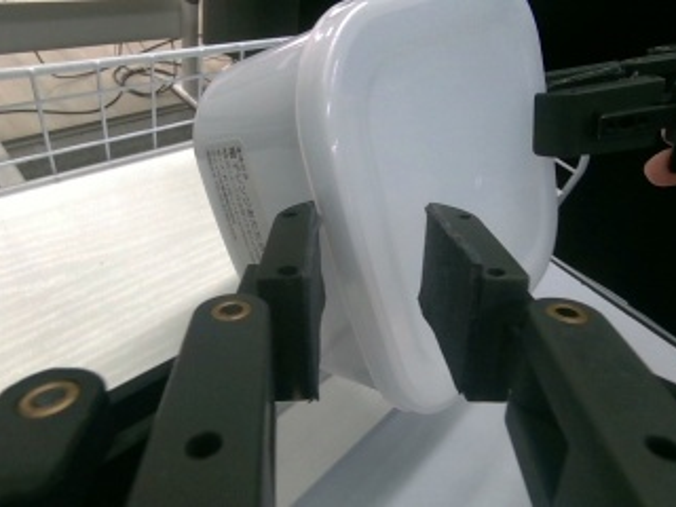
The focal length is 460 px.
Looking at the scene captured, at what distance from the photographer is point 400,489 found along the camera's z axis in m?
0.346

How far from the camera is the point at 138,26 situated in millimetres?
1533

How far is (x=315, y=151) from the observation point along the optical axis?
0.457 ft

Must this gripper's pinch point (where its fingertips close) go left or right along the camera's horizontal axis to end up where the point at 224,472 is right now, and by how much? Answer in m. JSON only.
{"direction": "left", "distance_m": 0.023}

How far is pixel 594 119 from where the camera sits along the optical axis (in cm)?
16.6

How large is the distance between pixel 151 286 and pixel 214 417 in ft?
1.326

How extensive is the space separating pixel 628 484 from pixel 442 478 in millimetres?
350

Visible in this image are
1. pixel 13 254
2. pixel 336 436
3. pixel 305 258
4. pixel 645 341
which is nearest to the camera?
pixel 305 258

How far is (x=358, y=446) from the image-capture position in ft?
1.183

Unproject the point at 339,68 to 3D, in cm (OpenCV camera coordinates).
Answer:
(0.0, -5.5, 13.6)

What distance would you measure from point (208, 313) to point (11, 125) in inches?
73.03

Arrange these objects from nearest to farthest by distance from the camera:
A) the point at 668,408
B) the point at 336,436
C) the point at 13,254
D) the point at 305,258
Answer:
the point at 668,408, the point at 305,258, the point at 336,436, the point at 13,254

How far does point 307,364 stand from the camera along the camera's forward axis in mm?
86

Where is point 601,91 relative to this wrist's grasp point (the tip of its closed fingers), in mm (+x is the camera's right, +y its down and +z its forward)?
(83, -60, 50)

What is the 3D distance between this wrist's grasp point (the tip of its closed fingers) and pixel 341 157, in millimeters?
43

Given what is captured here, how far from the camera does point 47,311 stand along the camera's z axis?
38.5cm

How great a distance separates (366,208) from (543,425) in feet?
0.283

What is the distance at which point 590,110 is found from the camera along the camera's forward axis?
16.5cm

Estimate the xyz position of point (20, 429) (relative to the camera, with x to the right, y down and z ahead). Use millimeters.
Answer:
(-37, 21, 54)

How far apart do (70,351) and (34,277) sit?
0.304ft

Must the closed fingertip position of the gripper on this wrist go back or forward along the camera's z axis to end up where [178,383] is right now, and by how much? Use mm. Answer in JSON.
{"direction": "back", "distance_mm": 51}

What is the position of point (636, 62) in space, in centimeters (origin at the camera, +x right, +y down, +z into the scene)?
(12.3, -7.9, 18.6)

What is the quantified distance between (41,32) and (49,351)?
4.654ft

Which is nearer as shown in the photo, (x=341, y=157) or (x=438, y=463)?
(x=341, y=157)

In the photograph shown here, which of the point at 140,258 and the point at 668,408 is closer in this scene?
the point at 668,408

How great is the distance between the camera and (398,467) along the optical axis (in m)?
0.356

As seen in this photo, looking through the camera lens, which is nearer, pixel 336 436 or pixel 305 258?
pixel 305 258
